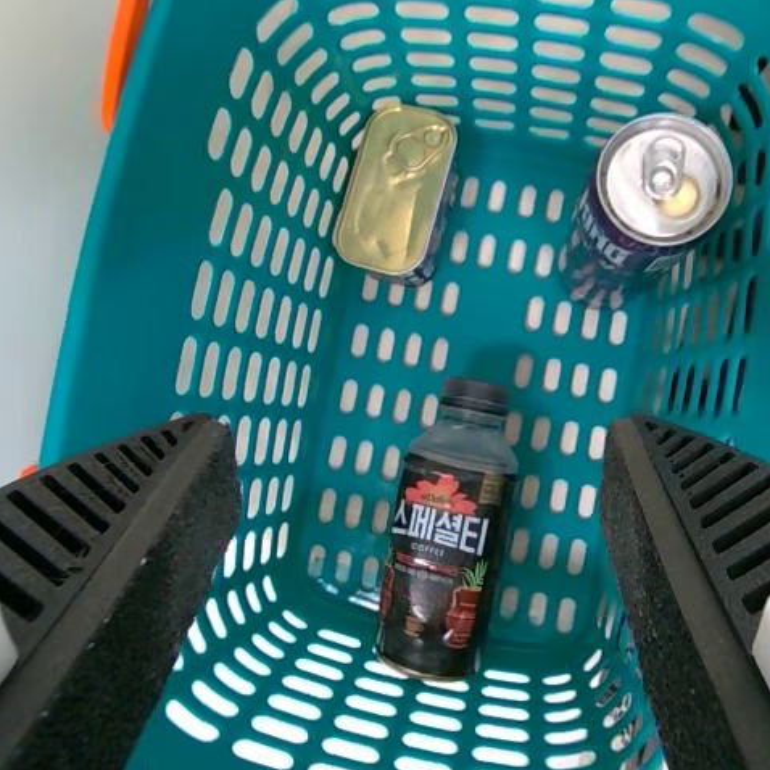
The straight-line distance between the pull-tab tin seen at <400, 192> and the beverage can seen at <659, 190> is 0.165 m.
Measured from the camera, the coffee bottle seen at <450, 548> is 0.332 m away.
Physically, the coffee bottle seen at <450, 548> is about 0.162 m in length.
The real width of the coffee bottle seen at <450, 548> is roughly 0.060 m.
From the lens, the beverage can seen at <659, 190> is about 0.254 m away.
